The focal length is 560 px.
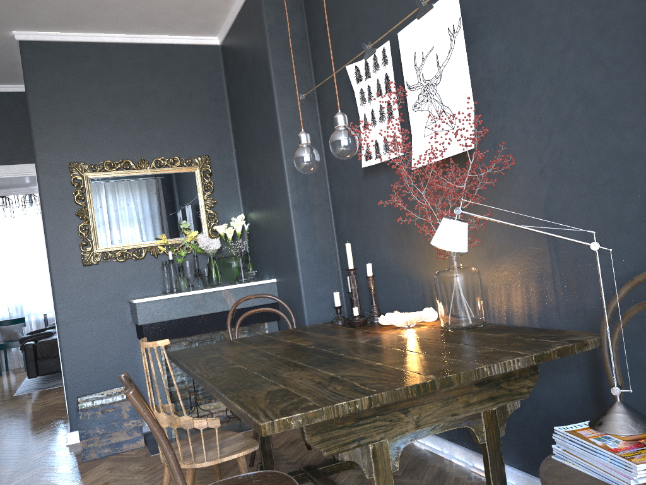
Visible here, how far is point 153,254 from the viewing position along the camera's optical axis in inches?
170

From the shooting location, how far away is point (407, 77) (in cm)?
259

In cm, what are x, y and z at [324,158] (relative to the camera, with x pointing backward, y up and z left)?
(-376, 63, -1)

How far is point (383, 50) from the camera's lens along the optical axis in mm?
2753

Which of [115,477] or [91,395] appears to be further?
[91,395]

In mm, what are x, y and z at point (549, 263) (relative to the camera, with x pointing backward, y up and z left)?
(-2067, -43, -836)

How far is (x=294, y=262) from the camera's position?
3687mm

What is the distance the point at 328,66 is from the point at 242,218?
154 centimetres

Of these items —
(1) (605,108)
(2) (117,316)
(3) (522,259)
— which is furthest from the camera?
(2) (117,316)

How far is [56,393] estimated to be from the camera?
615 cm

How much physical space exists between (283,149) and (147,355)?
1.70 meters

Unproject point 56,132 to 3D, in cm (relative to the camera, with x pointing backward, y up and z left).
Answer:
(-414, 88, 197)

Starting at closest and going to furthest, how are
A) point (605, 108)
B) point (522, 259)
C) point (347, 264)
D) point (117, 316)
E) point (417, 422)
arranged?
point (417, 422) < point (605, 108) < point (522, 259) < point (347, 264) < point (117, 316)

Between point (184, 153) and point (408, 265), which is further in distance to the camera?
point (184, 153)

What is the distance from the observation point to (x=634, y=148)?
5.58 ft

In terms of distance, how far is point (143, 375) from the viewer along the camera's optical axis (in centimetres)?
426

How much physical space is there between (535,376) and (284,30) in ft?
9.27

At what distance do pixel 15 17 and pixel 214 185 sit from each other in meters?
1.78

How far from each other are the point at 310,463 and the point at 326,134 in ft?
6.68

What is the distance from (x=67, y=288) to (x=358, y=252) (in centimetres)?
219

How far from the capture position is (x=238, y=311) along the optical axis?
398 centimetres

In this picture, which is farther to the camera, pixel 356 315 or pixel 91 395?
pixel 91 395

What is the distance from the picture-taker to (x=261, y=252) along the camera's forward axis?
4.33 meters
